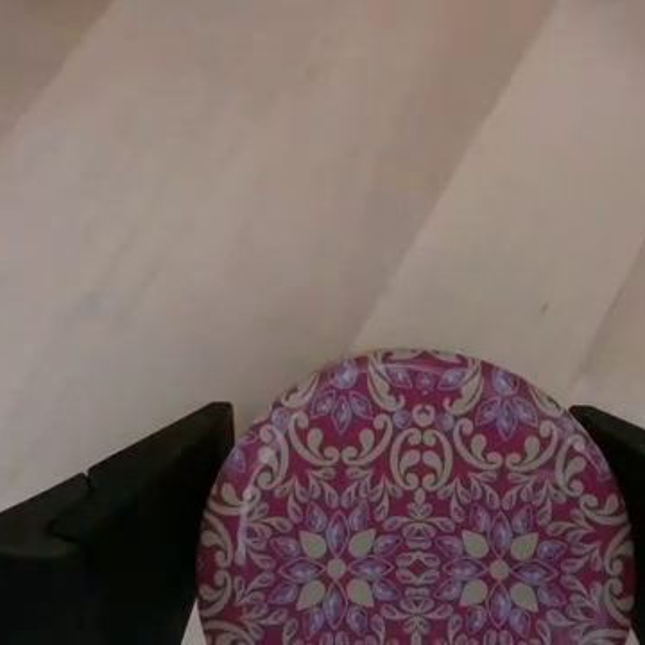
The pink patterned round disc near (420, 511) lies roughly 3.1 cm from the fingertips.
